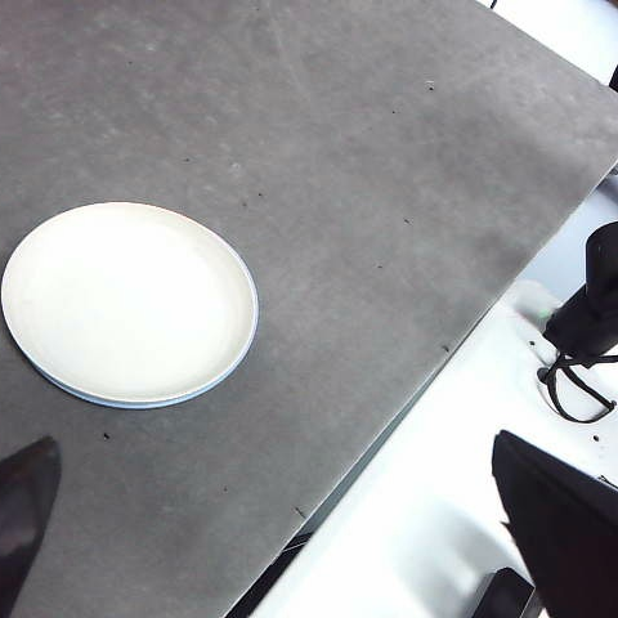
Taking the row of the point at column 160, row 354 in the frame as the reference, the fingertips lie below it.
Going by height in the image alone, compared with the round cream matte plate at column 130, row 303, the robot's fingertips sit lower.
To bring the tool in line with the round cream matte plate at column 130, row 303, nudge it left.
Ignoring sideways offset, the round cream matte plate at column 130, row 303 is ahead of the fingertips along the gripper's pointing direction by 378 millimetres.
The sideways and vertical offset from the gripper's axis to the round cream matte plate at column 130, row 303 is 131 millimetres to the left and 103 millimetres down.
